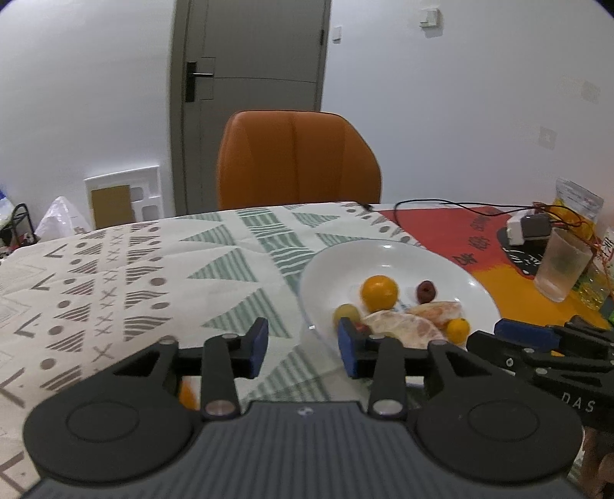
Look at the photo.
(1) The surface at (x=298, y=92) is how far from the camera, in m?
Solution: approx. 1.493 metres
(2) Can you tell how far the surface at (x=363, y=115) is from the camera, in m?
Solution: approx. 1.261 metres
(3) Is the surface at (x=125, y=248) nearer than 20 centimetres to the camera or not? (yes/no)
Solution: no
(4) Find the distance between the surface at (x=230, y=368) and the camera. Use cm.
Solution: approx. 7.7 centimetres
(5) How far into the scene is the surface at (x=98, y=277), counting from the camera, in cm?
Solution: approx. 28.6 centimetres
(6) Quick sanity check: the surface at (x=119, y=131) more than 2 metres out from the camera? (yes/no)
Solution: no
